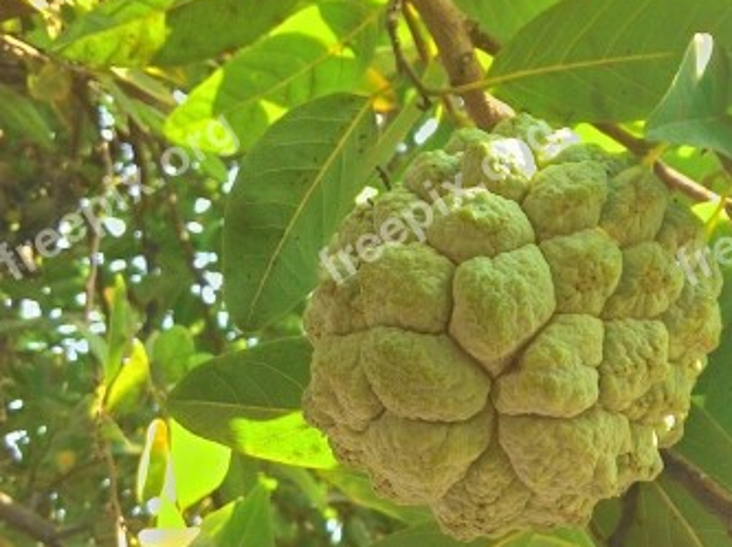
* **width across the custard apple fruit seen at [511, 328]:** 3.3 inches
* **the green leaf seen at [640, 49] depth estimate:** 17.5 inches
